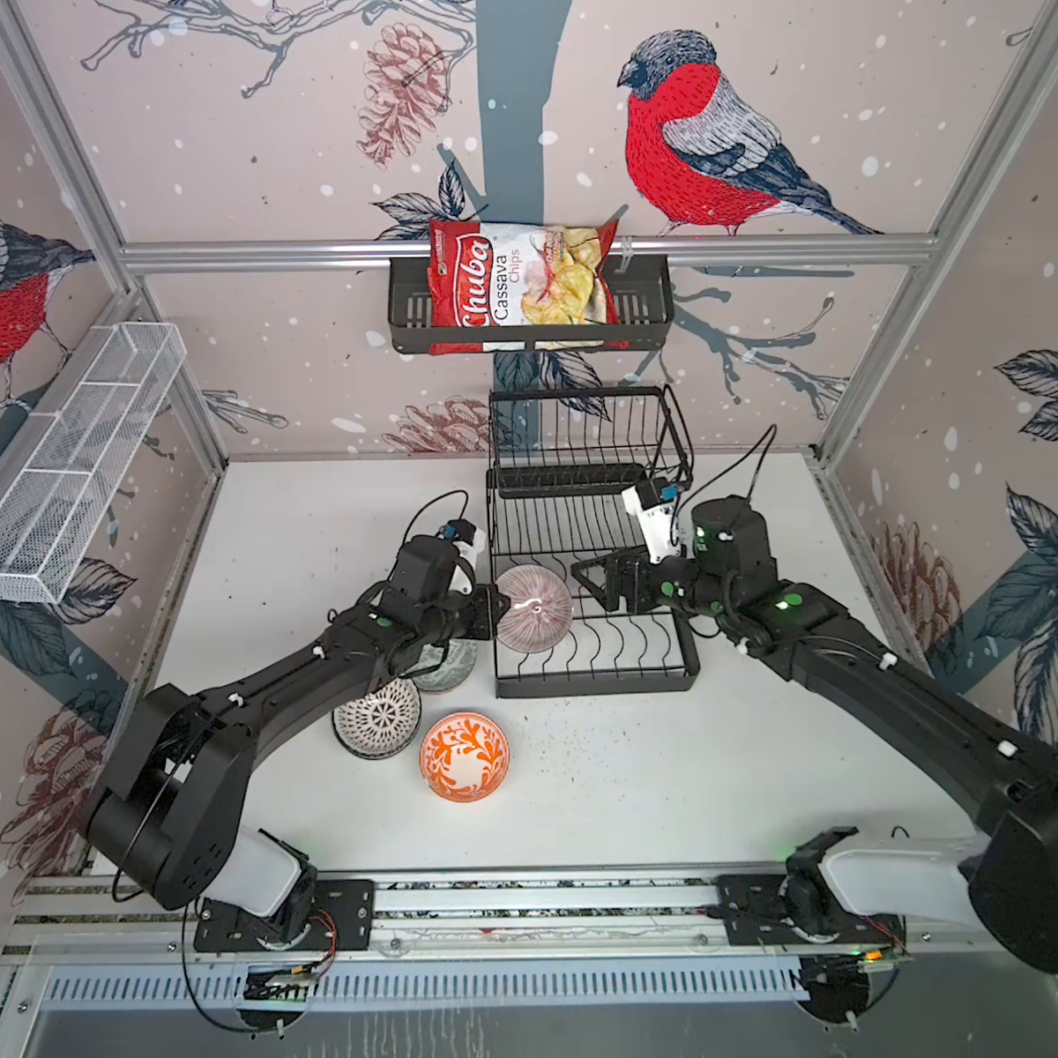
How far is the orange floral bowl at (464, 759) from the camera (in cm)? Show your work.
Actual span ~ 12.2 cm
Opposite edges: (430, 725), (498, 793)
Span in pixels = sqrt((498 - 430)**2 + (793 - 725)**2) = 96 px
Focal length ~ 640 px
Distance = focal length * actual span / span in pixels = 640 * 12.2 / 96 = 81.3 cm
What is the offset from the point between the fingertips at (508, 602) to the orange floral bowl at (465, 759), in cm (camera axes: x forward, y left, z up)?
-0.9, 5.8, -20.9
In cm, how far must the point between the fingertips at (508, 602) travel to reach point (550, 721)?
18.4
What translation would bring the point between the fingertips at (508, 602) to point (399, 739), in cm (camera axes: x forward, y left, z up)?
-3.9, 14.2, -17.2
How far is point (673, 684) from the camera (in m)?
0.911
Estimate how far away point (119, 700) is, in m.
0.966
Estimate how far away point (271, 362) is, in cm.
111.1
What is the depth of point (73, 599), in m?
0.874
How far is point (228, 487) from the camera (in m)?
1.201
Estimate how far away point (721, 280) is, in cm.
102.4
